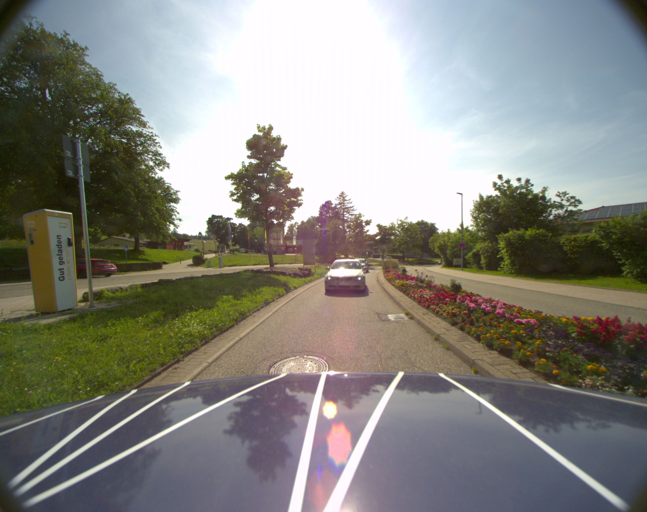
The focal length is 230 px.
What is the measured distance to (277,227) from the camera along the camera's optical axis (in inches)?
600

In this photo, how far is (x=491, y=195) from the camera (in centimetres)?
2030

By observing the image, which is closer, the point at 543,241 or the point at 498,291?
the point at 498,291

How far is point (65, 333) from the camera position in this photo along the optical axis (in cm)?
364

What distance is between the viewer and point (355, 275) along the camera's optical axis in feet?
33.9

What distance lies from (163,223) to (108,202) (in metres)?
4.76

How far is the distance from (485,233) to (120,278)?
3173 cm

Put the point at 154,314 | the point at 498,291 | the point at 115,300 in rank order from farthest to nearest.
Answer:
the point at 498,291 → the point at 115,300 → the point at 154,314

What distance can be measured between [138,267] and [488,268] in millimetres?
34911

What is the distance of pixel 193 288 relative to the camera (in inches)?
304

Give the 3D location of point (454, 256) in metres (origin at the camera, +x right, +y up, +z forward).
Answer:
(17.66, 0.28, 30.81)

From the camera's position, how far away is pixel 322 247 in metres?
58.4

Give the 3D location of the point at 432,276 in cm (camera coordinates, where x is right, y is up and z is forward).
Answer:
(891, -144, 1874)

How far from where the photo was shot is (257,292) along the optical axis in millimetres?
8576

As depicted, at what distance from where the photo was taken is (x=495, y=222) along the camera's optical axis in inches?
807

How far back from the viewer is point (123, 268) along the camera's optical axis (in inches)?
910

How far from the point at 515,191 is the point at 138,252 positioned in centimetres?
4696

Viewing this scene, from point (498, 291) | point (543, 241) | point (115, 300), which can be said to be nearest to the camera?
point (115, 300)

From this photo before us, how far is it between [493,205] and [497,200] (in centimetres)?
184

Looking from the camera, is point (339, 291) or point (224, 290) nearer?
point (224, 290)

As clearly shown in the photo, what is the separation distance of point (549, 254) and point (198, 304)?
18.1 m

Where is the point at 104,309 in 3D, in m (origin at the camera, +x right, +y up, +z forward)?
(-4.91, -1.13, 5.07)

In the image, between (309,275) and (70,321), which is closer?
(70,321)
